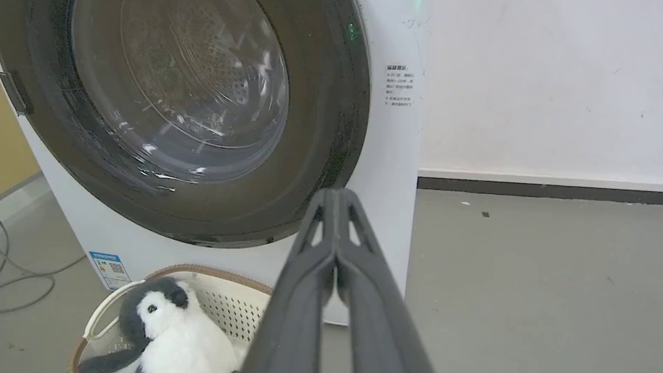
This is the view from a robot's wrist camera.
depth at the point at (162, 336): 513 mm
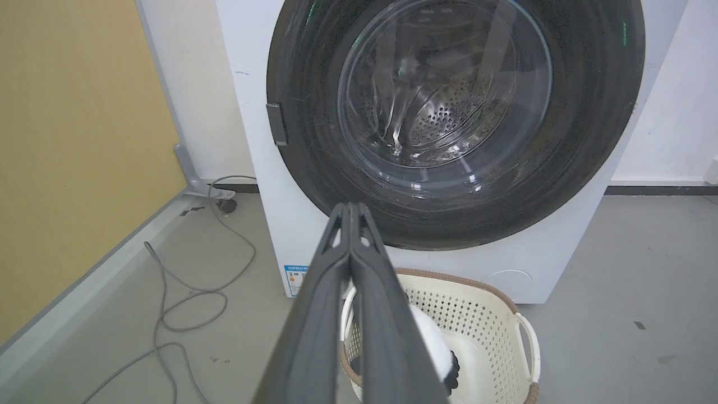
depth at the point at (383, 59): 407 mm
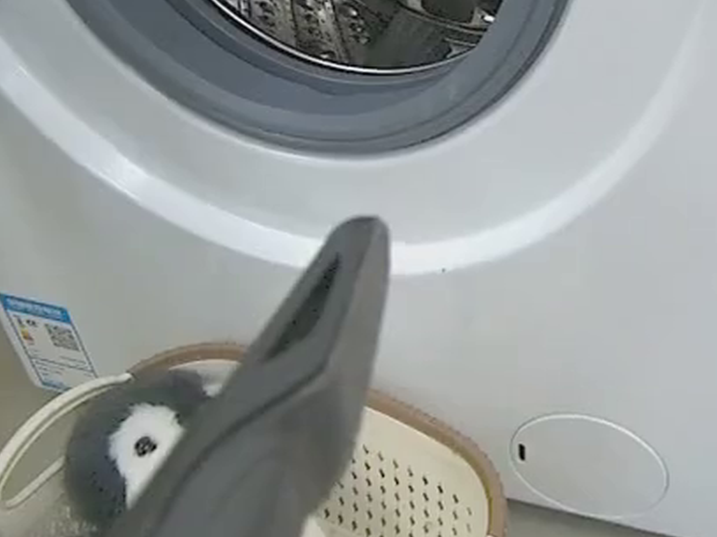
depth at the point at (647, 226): 462 mm
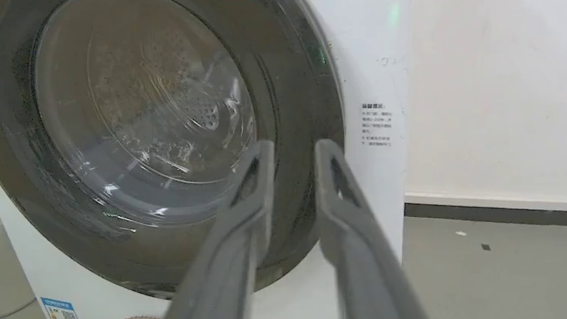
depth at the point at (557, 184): 887 mm
